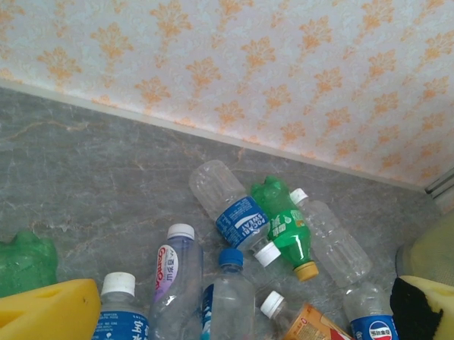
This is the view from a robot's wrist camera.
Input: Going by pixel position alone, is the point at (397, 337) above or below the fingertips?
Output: below
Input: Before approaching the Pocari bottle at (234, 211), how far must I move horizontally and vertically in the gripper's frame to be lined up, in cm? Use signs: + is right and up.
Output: (-1.2, -13.2)
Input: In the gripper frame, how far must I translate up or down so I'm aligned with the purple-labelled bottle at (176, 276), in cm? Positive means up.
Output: -14.9
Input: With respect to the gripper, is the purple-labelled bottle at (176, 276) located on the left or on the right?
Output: left
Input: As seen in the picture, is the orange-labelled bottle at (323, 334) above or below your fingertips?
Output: below
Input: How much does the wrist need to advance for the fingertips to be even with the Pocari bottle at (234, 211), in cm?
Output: 26.7
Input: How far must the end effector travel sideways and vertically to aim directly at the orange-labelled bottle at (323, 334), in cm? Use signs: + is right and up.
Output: (+9.0, -22.5)
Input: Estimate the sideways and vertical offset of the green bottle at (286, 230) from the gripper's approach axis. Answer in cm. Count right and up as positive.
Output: (+6.0, -16.8)
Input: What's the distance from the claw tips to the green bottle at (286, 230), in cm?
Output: 32.9
